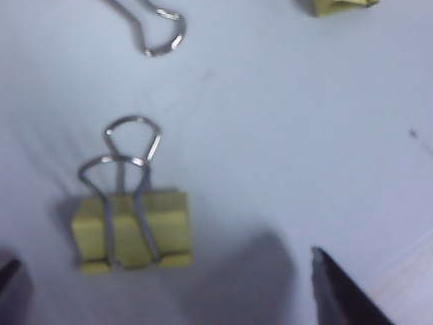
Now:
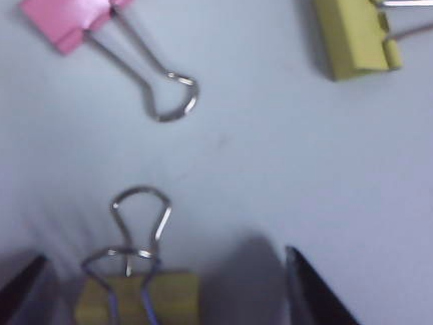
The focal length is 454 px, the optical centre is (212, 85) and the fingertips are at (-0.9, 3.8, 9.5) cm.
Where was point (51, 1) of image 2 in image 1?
out of view
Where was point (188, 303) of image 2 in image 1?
[177, 215]
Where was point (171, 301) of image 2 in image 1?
[162, 212]
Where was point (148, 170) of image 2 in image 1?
[139, 100]
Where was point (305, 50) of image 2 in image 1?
out of view
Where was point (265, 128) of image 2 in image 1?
[249, 62]
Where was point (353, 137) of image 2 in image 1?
[332, 69]
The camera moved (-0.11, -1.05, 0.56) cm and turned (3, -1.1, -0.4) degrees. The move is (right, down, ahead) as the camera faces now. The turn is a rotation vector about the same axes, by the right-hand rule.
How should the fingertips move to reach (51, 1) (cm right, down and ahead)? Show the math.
In image 1: out of view, so can't triangulate
Depth ≈ 10.9 cm
Right of the camera = (x - centre x) * depth / focal length = (51 - 212) * 10.9 / 454 = -3.9 cm
Down from the camera = (y - centre y) * depth / focal length = (1 - 85) * 10.9 / 454 = -2.0 cm
Offset = (right, down, depth) - fingertips = (-3.9, -2.0, 10.9) - (-0.9, 3.8, 9.5) = (-3.0, -5.8, 1.4) cm
If I closed now, would that point be between the fingertips? no
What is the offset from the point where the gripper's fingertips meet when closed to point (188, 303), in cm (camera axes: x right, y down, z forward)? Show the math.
In image 1: (177, 215)
Lens distortion: small
Without the rotation = (177, 215) rotated by (-3, 1.1, 0.4) degrees = (184, 241)
Disparity in y = 241 - 303 = -62 px
Pixels from centre = 241 - 85 = 156 px
Depth = (focal length * move down - pixels from centre * move ahead) / disparity = (454 * (-1.05) - 156 * 0.56) / (-62) = (-476.7 - 87.36) / (-62) = -564.06 / (-62) = 9.1 cm
Right of the camera = (x - centre x) * depth / focal length = (188 - 212) * 9.1 / 454 = -0.5 cm
Down from the camera = (y - centre y) * depth / focal length = (303 - 85) * 9.1 / 454 = 4.4 cm
Offset = (right, down, depth) - fingertips = (-0.5, 4.4, 9.1) - (-0.9, 3.8, 9.5) = (0.4, 0.6, -0.4) cm
If I closed now, would that point be between the fingertips? yes
